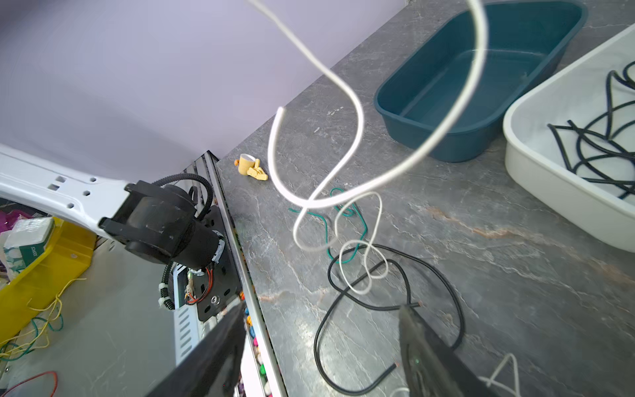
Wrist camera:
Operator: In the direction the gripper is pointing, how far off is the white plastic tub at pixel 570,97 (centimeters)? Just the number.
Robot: 19.4
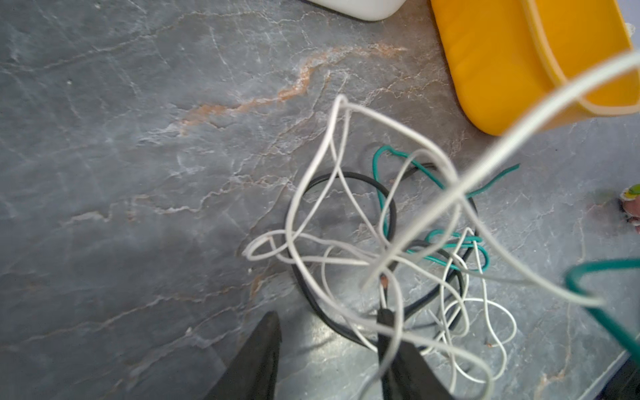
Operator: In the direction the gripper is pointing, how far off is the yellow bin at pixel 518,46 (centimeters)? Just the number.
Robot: 10.4
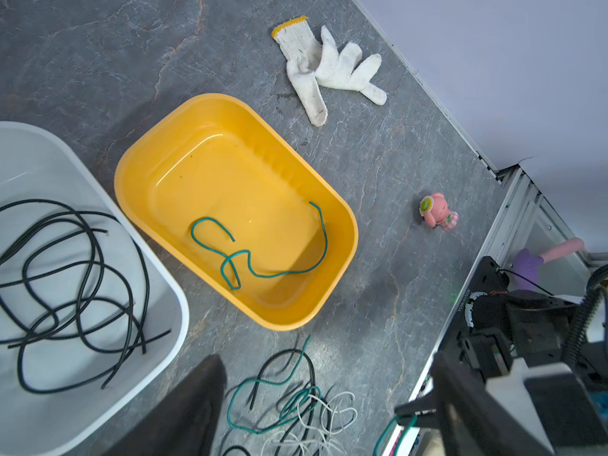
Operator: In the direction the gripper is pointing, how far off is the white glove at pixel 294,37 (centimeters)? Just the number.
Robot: 40.8
